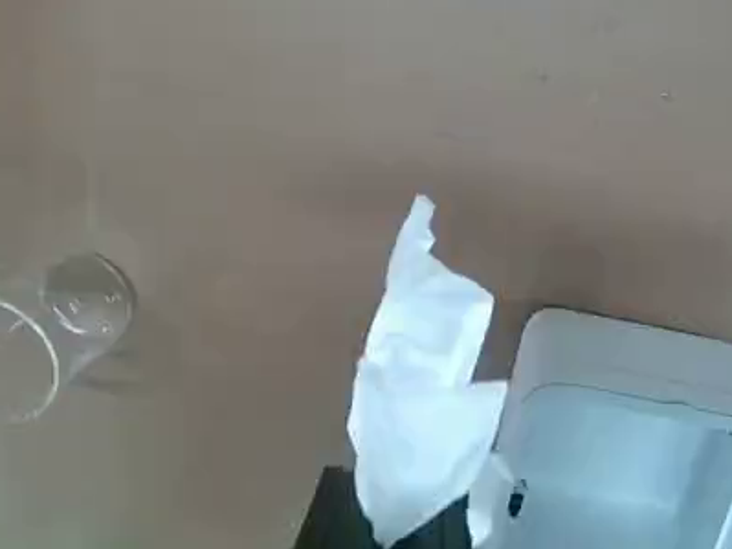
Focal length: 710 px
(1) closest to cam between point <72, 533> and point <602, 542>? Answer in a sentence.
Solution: Of point <72, 533> and point <602, 542>, the shallower in depth is point <602, 542>.
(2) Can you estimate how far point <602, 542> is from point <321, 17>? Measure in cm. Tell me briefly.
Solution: Point <321, 17> and point <602, 542> sit about 36.1 cm from each other.
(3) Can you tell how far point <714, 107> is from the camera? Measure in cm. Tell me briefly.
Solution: The depth at point <714, 107> is 37.5 cm.
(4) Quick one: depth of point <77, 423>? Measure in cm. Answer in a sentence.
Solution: From where the picture was taken, point <77, 423> is about 53.8 cm away.
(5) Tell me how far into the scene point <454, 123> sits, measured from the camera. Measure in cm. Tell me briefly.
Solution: The camera sees point <454, 123> at a depth of 41.0 cm.
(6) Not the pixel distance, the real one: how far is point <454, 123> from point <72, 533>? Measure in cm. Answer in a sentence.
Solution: The direct distance between point <454, 123> and point <72, 533> works out to 43.4 cm.
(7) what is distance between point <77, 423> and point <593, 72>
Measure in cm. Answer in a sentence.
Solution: The segment joining point <77, 423> and point <593, 72> has a length of 42.9 cm.
